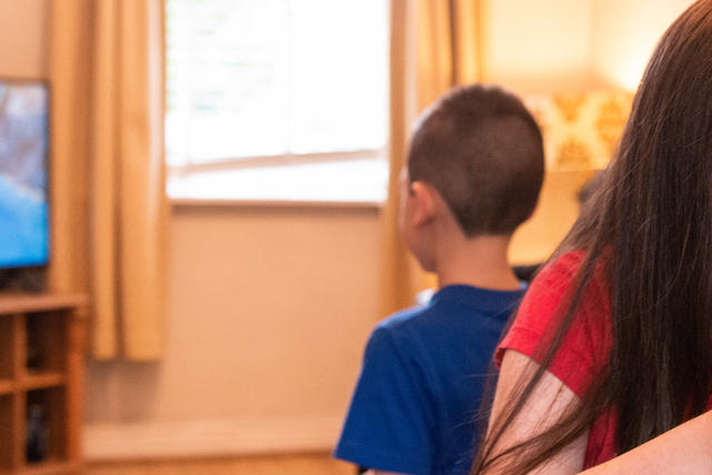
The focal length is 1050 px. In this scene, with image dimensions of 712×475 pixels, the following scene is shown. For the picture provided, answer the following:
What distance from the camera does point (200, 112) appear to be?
3802 millimetres

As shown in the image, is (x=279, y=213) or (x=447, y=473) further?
(x=279, y=213)

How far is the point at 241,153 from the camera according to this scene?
386 centimetres

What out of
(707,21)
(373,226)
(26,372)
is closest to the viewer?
(707,21)

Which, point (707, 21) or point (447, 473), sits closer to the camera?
point (707, 21)

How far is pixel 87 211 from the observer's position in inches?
141

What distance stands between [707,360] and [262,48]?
3.21 metres

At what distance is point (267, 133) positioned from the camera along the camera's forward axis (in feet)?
12.7

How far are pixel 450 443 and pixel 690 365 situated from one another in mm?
566

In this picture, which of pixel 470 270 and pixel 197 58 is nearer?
pixel 470 270

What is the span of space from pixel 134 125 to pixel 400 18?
1.00 m

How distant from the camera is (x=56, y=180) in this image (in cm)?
348

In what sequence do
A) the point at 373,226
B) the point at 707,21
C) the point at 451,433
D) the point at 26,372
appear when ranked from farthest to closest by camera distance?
the point at 373,226, the point at 26,372, the point at 451,433, the point at 707,21

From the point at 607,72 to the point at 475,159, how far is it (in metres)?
2.58

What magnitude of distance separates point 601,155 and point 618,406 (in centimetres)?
256

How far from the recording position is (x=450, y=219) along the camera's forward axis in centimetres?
147

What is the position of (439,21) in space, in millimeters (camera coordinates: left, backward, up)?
(-296, -3693, 764)

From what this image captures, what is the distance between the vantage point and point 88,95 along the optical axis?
3545mm

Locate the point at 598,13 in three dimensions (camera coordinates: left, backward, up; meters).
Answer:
(-0.93, -3.97, 0.87)

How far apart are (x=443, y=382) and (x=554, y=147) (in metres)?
2.11

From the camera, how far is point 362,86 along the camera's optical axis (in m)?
3.94

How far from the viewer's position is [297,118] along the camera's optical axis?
3.89m

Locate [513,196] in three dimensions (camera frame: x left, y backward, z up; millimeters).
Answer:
(-221, -1455, 57)
